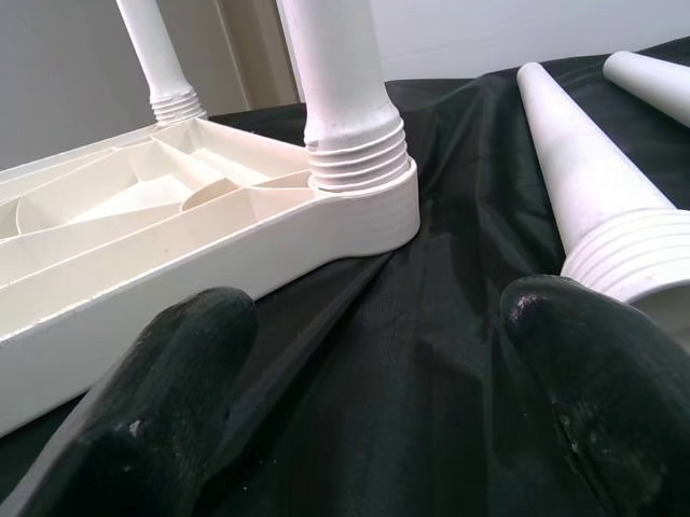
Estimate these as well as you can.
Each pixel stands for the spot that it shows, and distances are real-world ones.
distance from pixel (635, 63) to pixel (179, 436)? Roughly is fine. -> Estimated: 416 mm.
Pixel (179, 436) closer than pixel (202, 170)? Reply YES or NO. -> YES
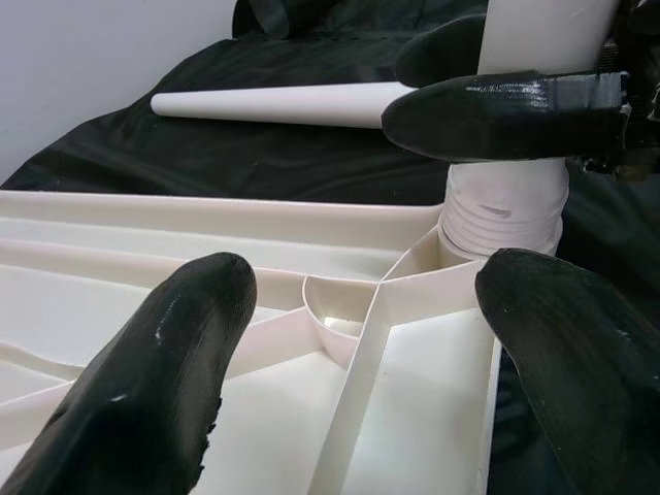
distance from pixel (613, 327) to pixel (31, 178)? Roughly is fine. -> Estimated: 532 mm.
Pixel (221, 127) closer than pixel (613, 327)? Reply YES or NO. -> NO
